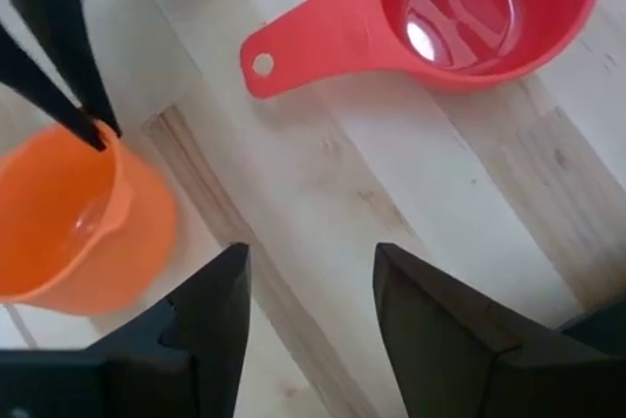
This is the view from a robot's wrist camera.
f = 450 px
For a straight-on approach to the red cup at x=456, y=10, shift the end effector 3.0 inches to the right and 2.4 inches up.
The distance separating the orange cup at x=56, y=219 from the fingertips is 6.9 inches.
In this image, the depth of the red cup at x=456, y=10 is roughly 8.1 inches.
